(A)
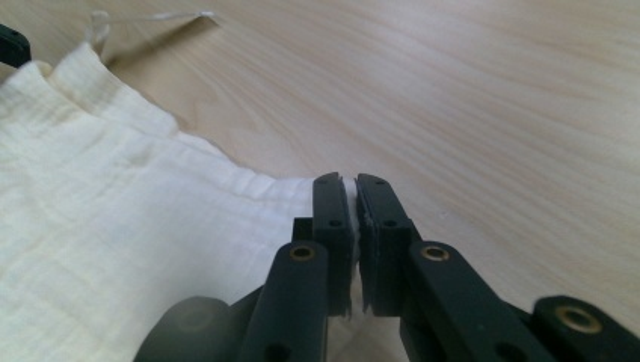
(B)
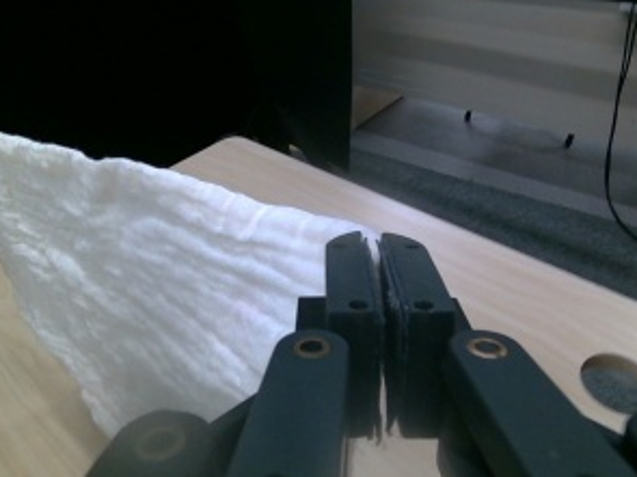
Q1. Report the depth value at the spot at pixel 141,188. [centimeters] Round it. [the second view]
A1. 18 cm

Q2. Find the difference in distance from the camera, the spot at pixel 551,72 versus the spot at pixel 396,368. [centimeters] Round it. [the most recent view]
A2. 130 cm

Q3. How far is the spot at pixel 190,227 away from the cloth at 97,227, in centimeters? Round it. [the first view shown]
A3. 5 cm

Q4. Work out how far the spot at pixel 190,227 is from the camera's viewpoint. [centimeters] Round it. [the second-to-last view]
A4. 14 cm

